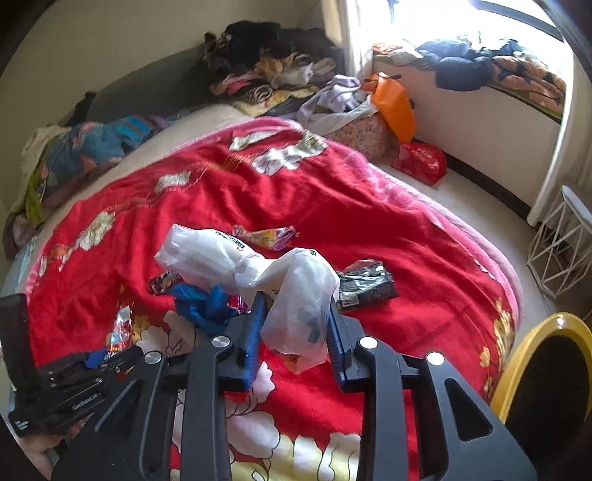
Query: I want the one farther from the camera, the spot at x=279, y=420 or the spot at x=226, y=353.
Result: the spot at x=279, y=420
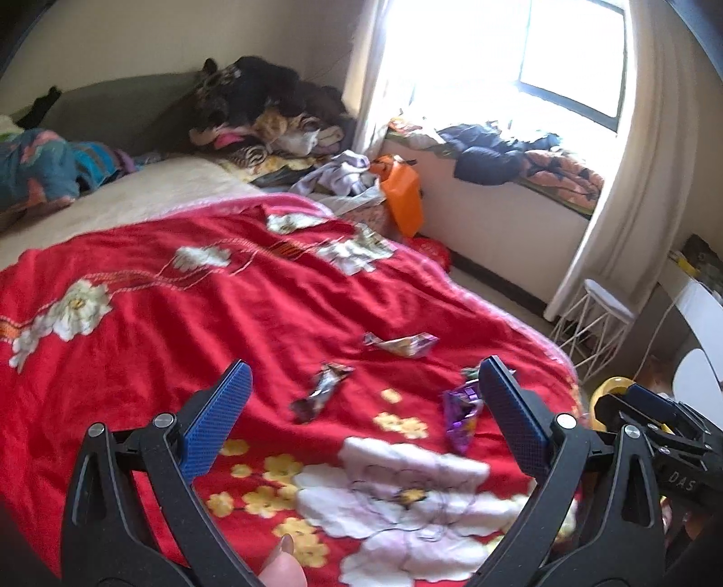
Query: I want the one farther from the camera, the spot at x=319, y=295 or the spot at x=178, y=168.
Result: the spot at x=178, y=168
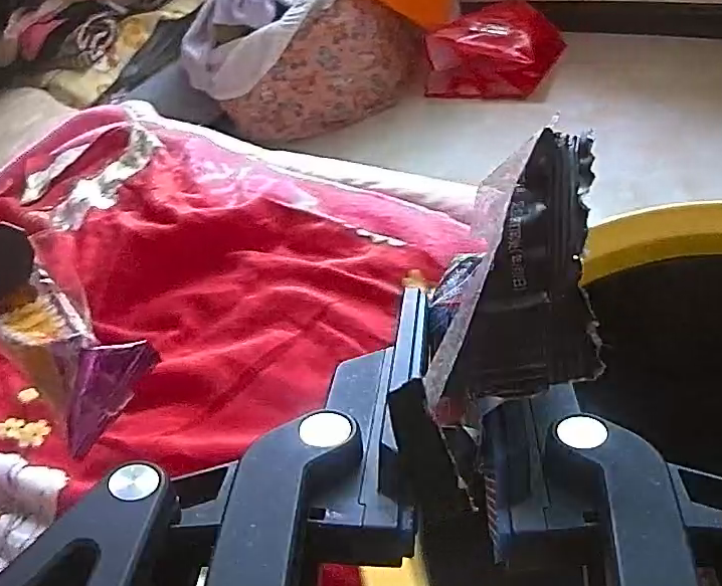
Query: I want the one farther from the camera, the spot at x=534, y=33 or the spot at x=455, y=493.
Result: the spot at x=534, y=33
